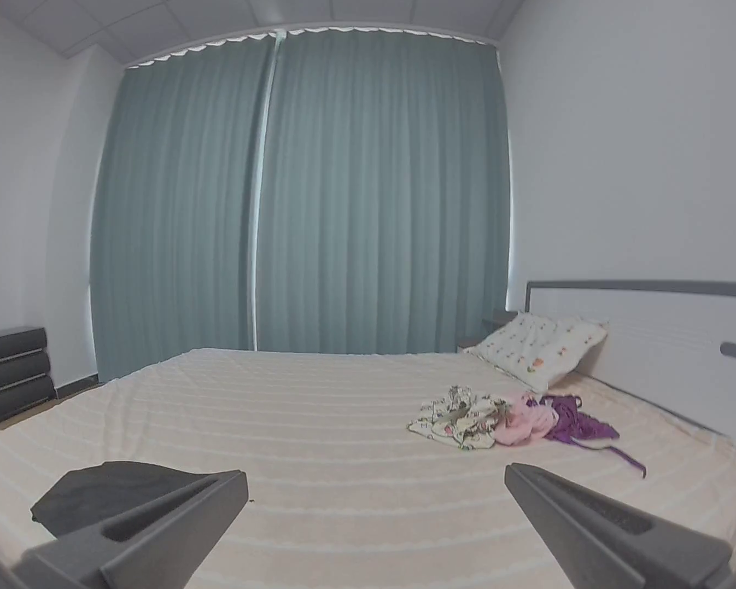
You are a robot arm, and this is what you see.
Question: If I'm looking through this camera, how far away is pixel (582,112)?
Answer: Depth: 1.09 meters.

Question: Estimate the camera's range to pixel (461,392).
Answer: Roughly 0.71 meters.

Question: What distance separates pixel (106,368) from pixel (176,388)?
Answer: ~1.84 meters

